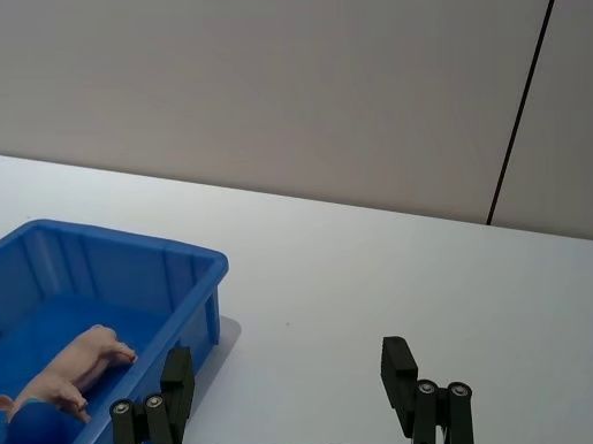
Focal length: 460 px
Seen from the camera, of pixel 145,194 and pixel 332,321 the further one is pixel 145,194.
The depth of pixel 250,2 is 46.9 cm.
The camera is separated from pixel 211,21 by 48.9 cm.
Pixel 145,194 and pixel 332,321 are 30.4 cm apart.
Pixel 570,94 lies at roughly 43.1 cm from the camera.
